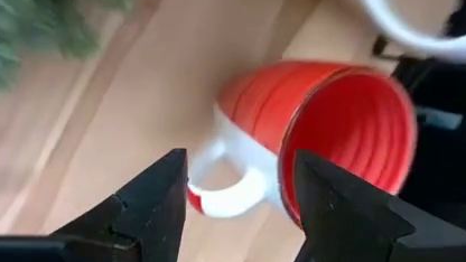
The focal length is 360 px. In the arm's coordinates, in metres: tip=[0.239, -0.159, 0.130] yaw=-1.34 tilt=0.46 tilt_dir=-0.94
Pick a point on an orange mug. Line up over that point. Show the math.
Orange mug: at (326, 109)
Where the gripper would land: (139, 98)
Gap right in the image ≈ 0.097 m
Gap up in the image ≈ -0.003 m
Image right, in the arm's axes = (cos(yaw), sin(yaw)) = (cos(-1.34), sin(-1.34)) = (0.229, -0.973)
Image up, in the arm's axes = (-sin(yaw), cos(yaw)) = (0.973, 0.229)
Move = gap right × image right + gap up × image up = 0.097 × (0.229, -0.973) + (-0.003) × (0.973, 0.229) = (0.019, -0.095) m
Goal = tip + move = (0.239, -0.159) + (0.019, -0.095) = (0.258, -0.254) m
Distance to move = √(0.019² + (-0.095)²) = 0.097 m
Lined up before the move (within 0.02 m)? 0.097 ≥ 0.02, so no
